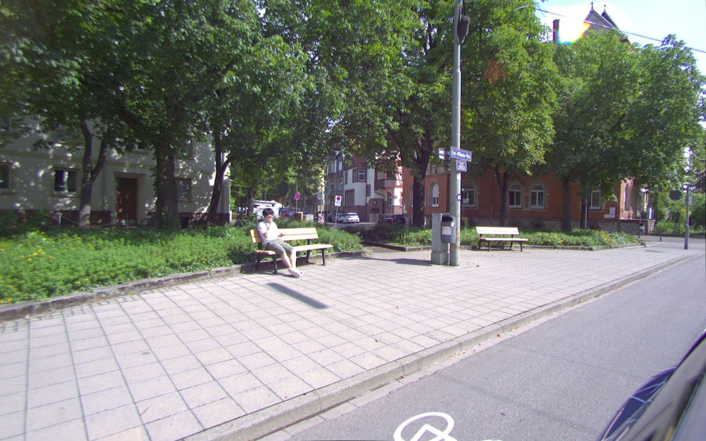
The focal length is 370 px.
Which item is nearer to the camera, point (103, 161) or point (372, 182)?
point (103, 161)

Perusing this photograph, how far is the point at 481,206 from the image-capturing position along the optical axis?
114 ft

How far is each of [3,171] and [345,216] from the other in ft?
124

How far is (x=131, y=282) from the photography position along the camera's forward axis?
5.54m

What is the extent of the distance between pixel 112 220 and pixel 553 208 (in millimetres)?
35917

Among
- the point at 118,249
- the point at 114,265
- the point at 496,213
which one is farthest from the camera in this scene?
the point at 496,213

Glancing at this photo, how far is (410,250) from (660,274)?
6.91 meters

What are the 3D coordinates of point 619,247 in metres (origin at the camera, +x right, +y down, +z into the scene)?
(12.82, 1.40, 17.23)

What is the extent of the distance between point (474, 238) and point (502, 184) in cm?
1981

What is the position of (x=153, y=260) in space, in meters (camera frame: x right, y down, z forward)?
(-3.24, 0.71, 6.06)

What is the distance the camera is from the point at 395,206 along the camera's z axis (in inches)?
2125

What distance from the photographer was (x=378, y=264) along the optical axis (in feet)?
29.6

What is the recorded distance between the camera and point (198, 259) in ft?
23.1

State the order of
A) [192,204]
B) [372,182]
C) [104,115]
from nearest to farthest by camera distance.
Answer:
[104,115] → [192,204] → [372,182]

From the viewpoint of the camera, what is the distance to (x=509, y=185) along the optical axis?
34.8 metres

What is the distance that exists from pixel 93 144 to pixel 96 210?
13.0 ft

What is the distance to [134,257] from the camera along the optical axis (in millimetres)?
5994

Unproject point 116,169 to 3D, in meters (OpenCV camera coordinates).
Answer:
(-14.91, -2.85, 23.42)

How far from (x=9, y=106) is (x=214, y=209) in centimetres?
1411

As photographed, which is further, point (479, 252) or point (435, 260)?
point (479, 252)

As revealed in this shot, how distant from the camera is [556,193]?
34.0 meters

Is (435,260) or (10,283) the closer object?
(10,283)

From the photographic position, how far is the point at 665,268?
11.6m
